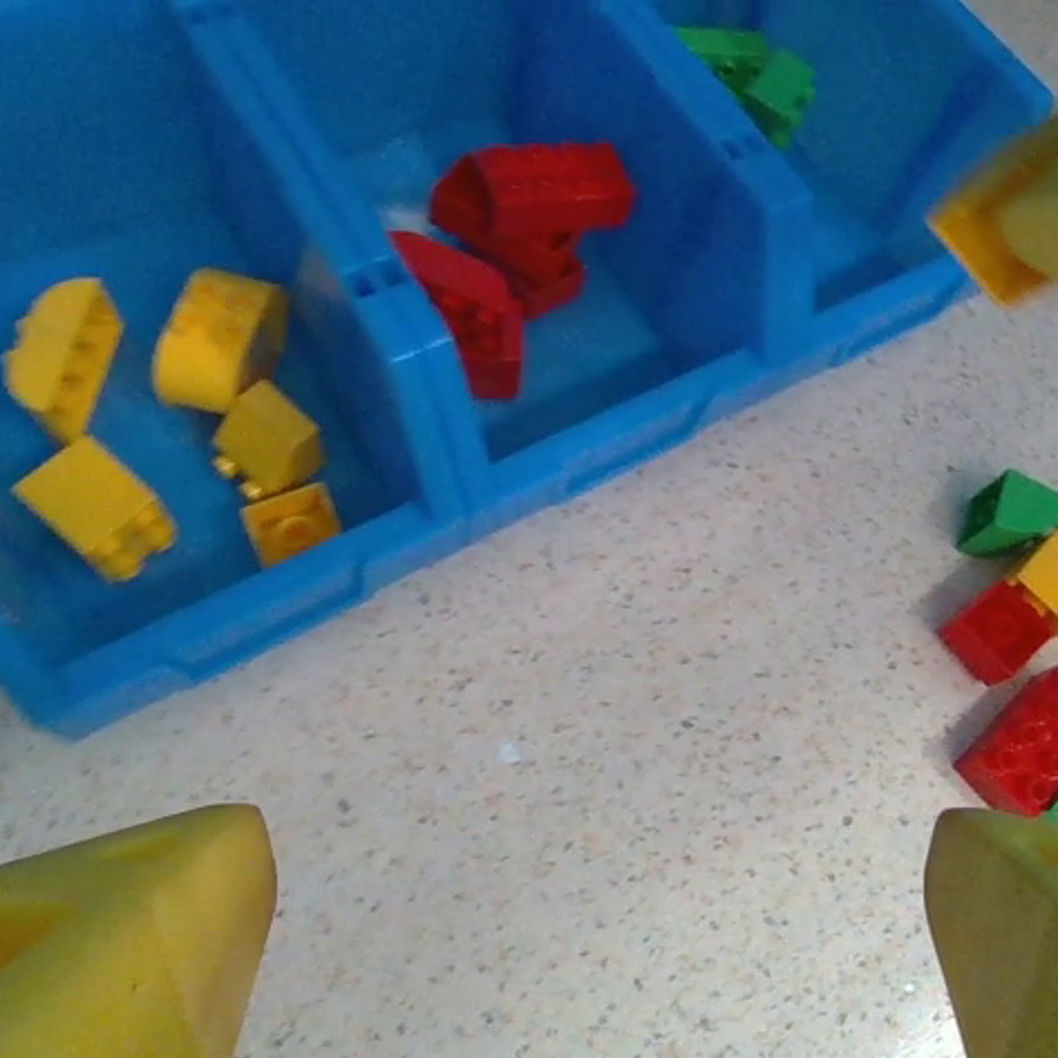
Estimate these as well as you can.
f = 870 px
Lengthwise, the yellow lego near [83, 493] comes in at around 4.8 cm.
The direct distance between the blue tray near [164, 139] and the yellow lego near [83, 493] works out to 16.4 cm.
Looking through the camera, the red two-by-two brick near [1054, 725] is about 35.6 cm away.
A gripper closing on the yellow lego near [83, 493] needs an opening of about 3.3 cm.
